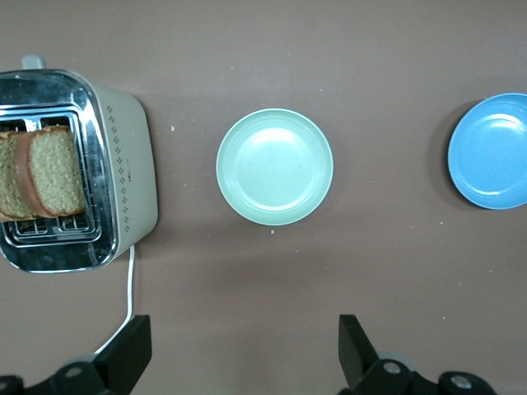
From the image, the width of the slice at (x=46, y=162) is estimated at 2.7 inches.
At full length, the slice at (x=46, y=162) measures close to 3.9 inches.
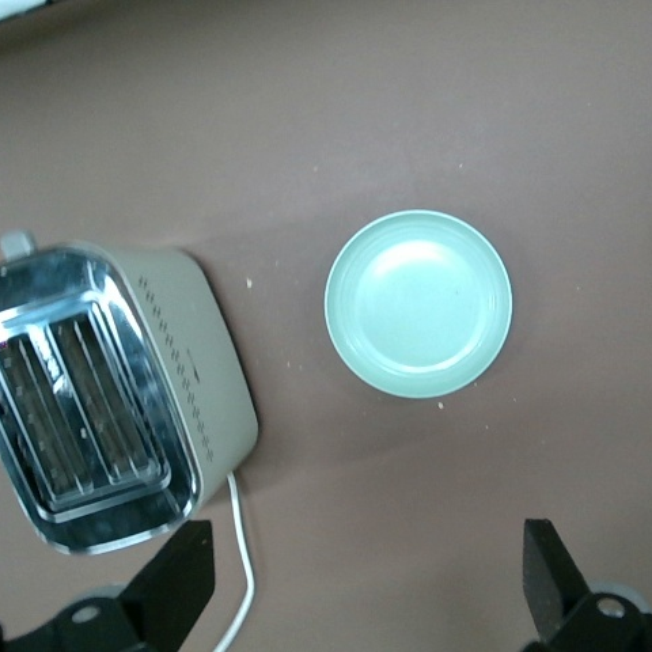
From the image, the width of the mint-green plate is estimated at 7.8 inches.
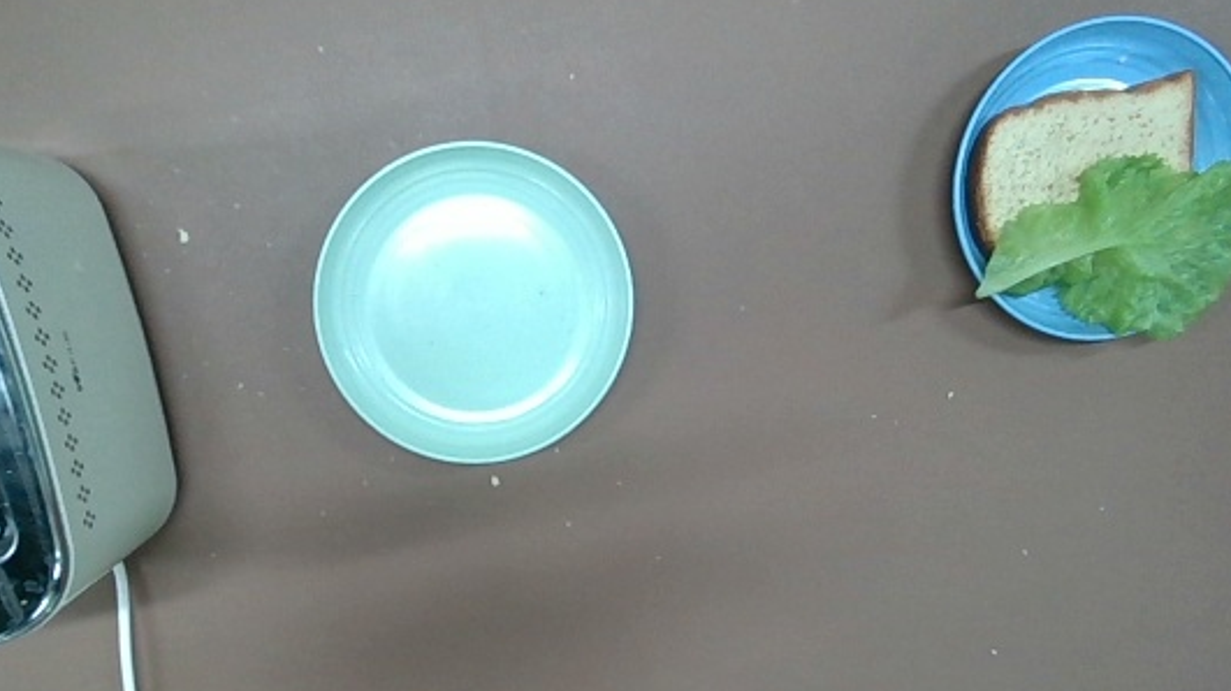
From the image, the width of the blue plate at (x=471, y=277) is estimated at 7.8 inches.
